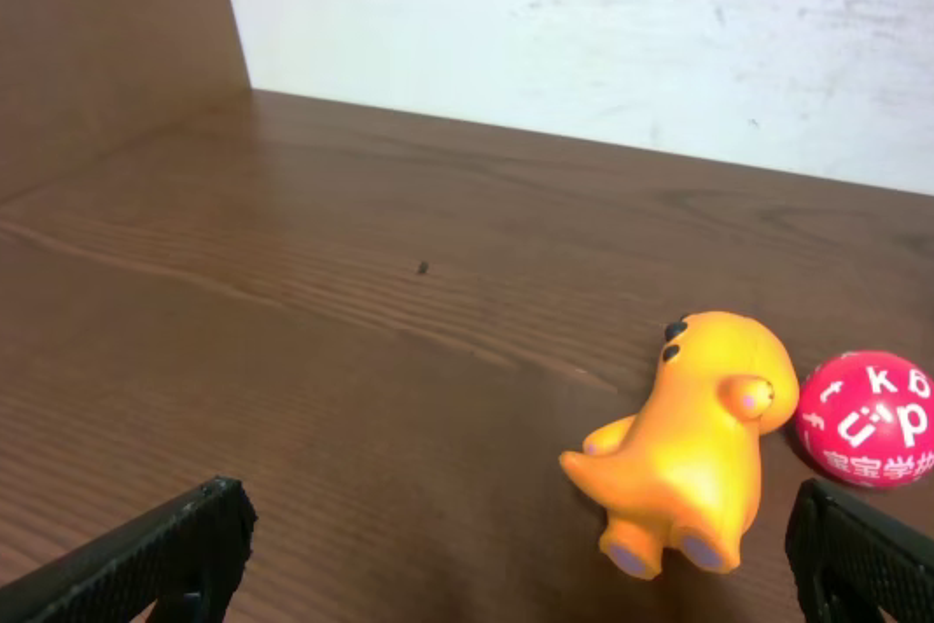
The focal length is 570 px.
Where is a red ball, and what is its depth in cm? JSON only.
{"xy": [873, 422], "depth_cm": 24.5}
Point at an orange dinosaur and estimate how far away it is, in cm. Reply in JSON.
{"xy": [667, 468], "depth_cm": 21.0}
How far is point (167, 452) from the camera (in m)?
0.279
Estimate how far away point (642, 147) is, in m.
0.592
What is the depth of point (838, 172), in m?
0.545
